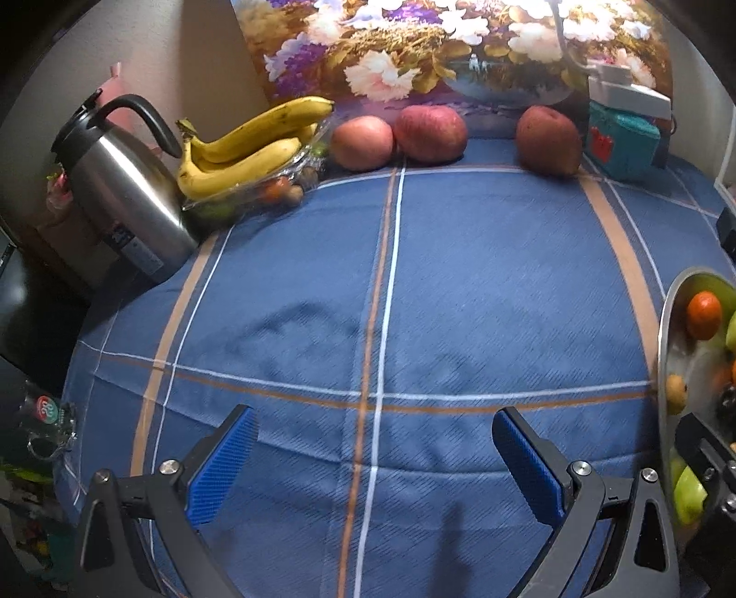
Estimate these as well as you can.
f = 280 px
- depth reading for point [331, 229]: 24.8 cm
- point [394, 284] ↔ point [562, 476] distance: 16.5 cm
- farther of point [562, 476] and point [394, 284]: point [394, 284]
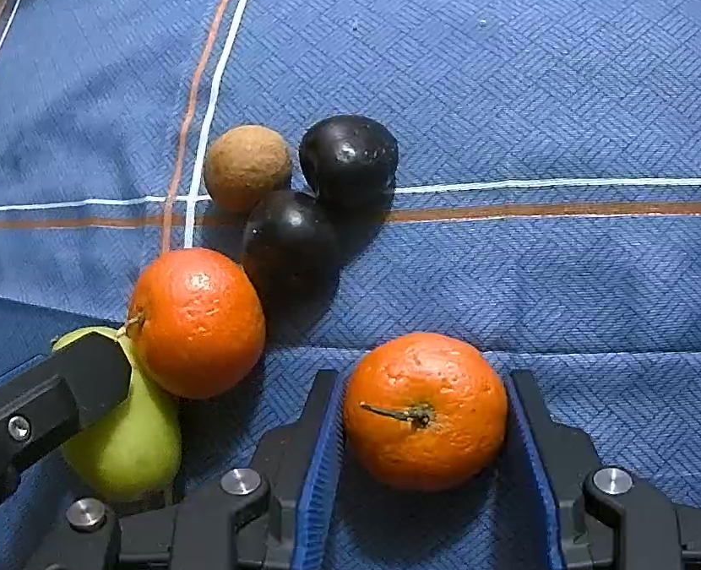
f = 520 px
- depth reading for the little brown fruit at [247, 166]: 14.0 cm
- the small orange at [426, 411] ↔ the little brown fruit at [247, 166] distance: 8.2 cm
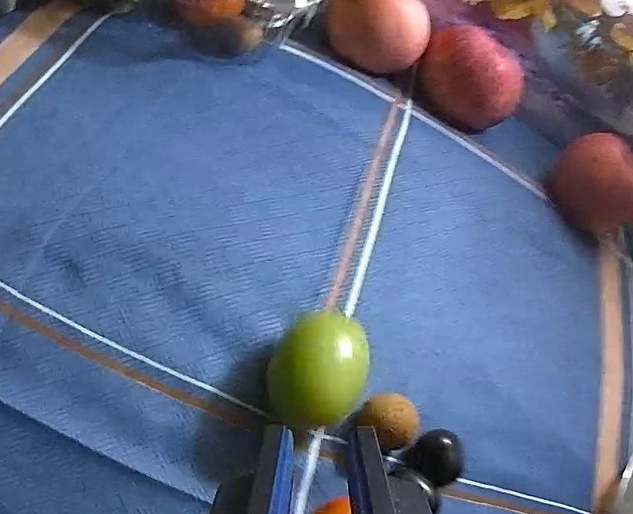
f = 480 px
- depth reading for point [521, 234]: 30.6 cm
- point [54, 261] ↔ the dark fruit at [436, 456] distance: 18.3 cm
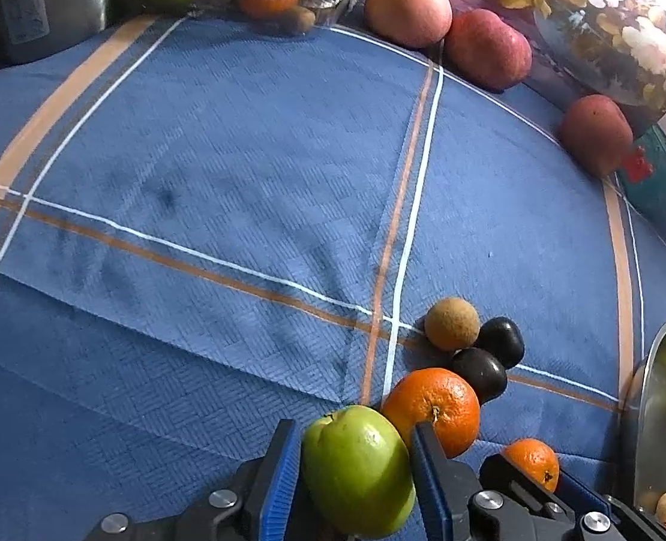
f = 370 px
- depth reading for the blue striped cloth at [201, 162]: 17.3 cm
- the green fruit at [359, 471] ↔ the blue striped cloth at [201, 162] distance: 15.6 cm
